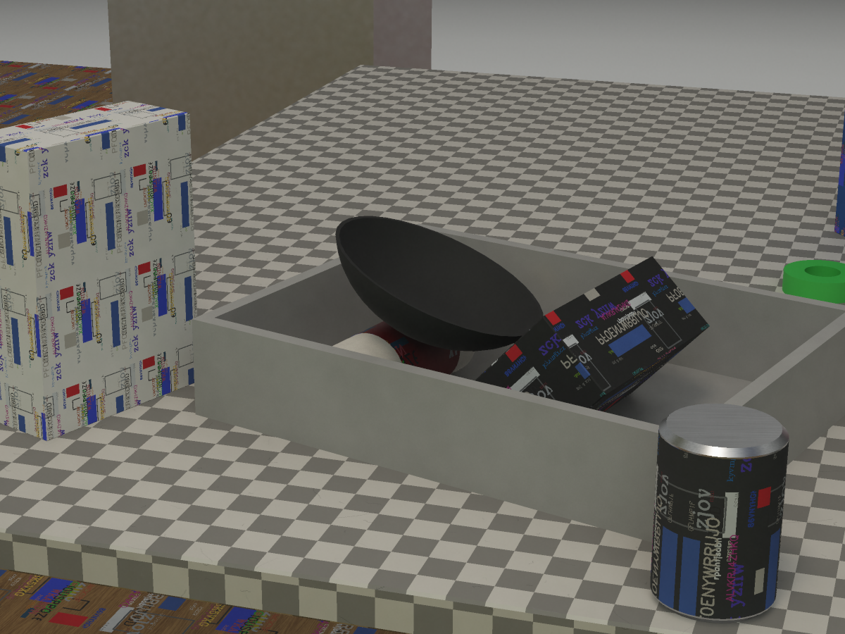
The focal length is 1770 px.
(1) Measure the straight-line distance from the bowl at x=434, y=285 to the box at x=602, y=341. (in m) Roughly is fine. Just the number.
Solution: 0.2
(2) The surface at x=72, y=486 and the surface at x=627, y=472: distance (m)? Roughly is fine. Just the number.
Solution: 0.4
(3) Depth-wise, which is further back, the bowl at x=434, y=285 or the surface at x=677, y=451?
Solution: bowl at x=434, y=285
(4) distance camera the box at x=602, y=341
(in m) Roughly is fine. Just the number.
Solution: 1.2
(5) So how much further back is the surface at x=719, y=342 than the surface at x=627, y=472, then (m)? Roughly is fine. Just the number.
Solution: 0.3
